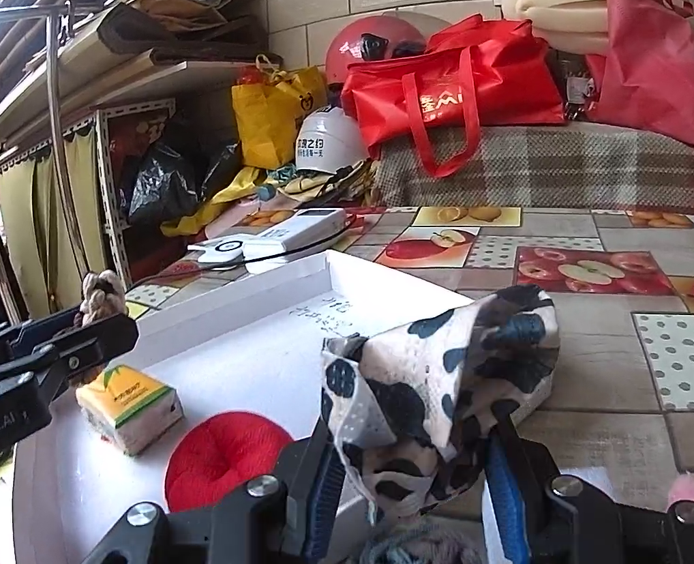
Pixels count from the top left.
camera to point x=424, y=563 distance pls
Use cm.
12.3
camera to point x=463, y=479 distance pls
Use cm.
9.2
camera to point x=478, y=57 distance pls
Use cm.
62.9
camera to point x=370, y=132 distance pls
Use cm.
76.5
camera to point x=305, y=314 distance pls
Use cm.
37.2
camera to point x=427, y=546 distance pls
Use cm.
13.1
